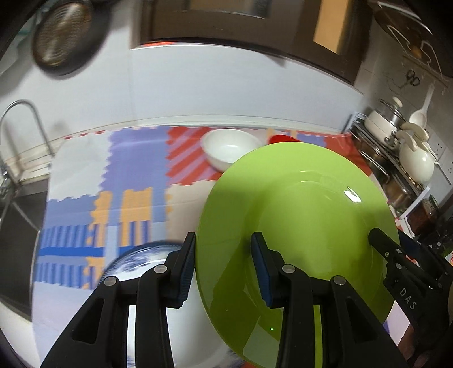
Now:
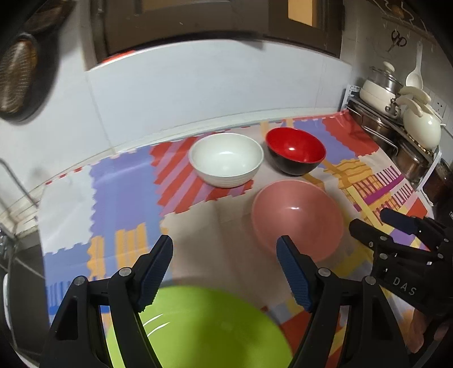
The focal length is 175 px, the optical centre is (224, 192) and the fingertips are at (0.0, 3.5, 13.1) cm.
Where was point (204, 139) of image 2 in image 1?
[216, 131]
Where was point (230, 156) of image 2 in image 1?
[236, 150]
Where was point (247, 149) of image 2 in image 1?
[252, 148]
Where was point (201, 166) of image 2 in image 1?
[210, 152]
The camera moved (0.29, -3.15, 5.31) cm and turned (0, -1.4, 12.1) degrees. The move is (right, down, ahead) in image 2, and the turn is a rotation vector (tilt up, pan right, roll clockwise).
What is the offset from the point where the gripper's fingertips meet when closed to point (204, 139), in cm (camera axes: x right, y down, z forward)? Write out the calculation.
Same point in image 1: (216, 131)
Lens distortion: small
Without the rotation = (216, 131) rotated by (0, 1.4, -12.1) degrees = (208, 134)
Shift in y = 134 - 139 = -5 px, too small to triangulate
Depth by eye ≈ 32.8 cm
Right of the camera ≈ -3.9 cm
Down from the camera ≈ -10.2 cm
Offset = (right, down, depth) - fingertips = (-3.9, -10.2, 32.8) - (0.0, 3.5, 13.1) = (-3.9, -13.7, 19.7) cm
Would closing now pinch that exact spot? no
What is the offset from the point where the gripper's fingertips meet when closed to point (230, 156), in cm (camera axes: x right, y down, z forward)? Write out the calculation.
Same point in image 1: (236, 150)
Lens distortion: small
Without the rotation = (236, 150) rotated by (0, 1.4, -12.1) degrees = (231, 148)
Shift in y = 148 - 156 = -8 px, too small to triangulate
Depth by eye ≈ 34.2 cm
Right of the camera = (x - centre x) × depth / focal length = (230 - 224) × 34.2 / 175 = 1.2 cm
Down from the camera = (y - centre y) × depth / focal length = (156 - 192) × 34.2 / 175 = -7.0 cm
Offset = (right, down, depth) - fingertips = (1.2, -7.0, 34.2) - (0.0, 3.5, 13.1) = (1.2, -10.5, 21.1) cm
Would closing now pinch that exact spot? no
